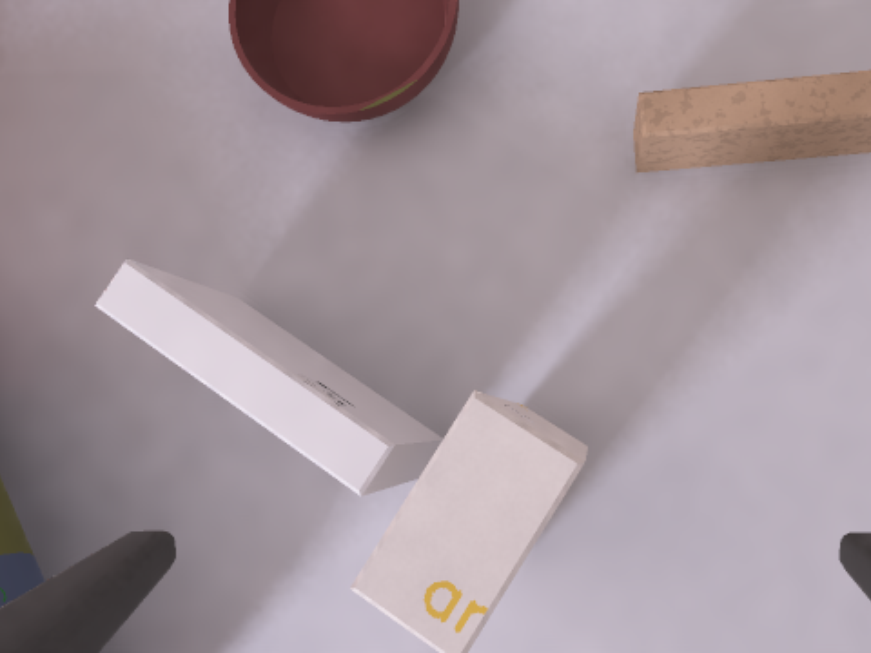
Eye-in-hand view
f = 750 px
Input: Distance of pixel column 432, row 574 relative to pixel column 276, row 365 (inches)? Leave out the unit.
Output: 2.2
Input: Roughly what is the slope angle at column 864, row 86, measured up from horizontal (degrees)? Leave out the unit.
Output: 0
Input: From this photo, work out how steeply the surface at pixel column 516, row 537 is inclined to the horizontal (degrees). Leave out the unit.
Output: 0
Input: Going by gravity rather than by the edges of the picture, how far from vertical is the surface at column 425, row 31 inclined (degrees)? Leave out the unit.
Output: 90
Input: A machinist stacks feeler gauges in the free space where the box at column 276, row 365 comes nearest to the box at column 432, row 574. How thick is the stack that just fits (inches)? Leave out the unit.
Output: 0.4
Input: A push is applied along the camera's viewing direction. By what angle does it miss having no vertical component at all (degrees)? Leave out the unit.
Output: 76
